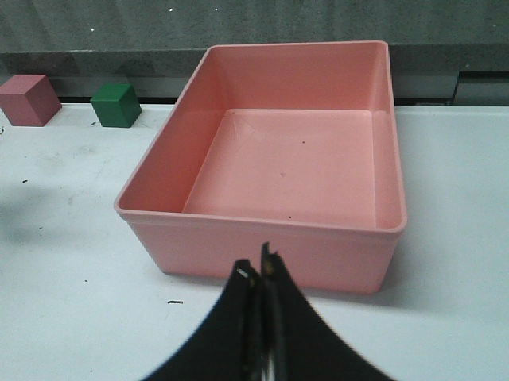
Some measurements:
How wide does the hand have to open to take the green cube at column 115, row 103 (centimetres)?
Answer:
Somewhere near 6.3 cm.
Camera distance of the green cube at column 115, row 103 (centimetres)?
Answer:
Roughly 58.1 cm.
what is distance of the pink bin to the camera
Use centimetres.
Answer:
About 52.5 cm.
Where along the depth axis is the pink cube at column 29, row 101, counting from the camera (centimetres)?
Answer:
Close to 61.0 cm.
